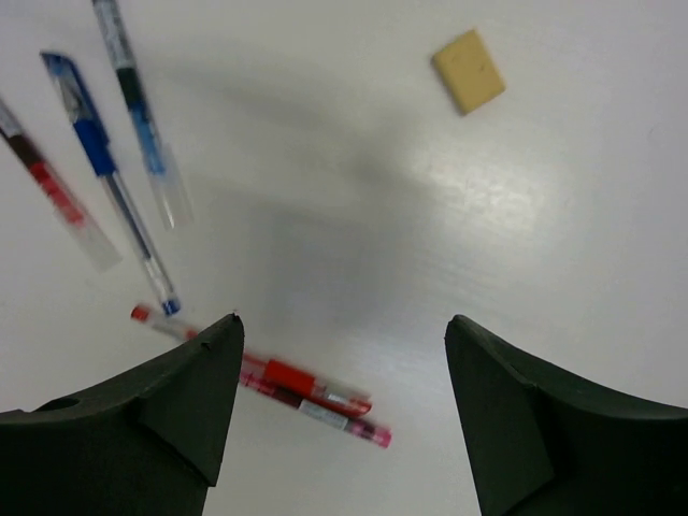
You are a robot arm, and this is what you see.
Which way should the beige eraser slide to get farther from the centre of the photo, left or right?
=> right
For the beige eraser to be deleted by the crop, which half of the frame should be trimmed off, left or right?
=> right
